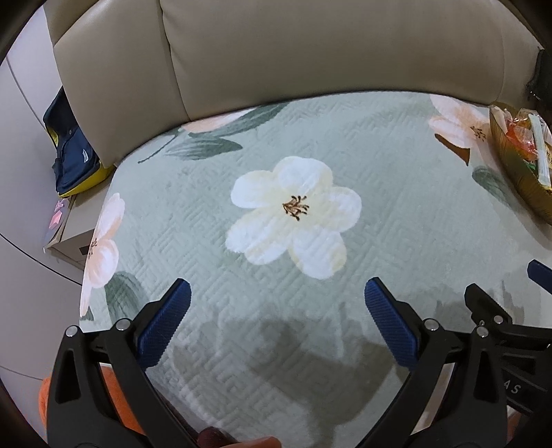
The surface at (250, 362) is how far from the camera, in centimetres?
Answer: roughly 14.3cm
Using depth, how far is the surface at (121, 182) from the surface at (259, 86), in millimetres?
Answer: roughly 277mm
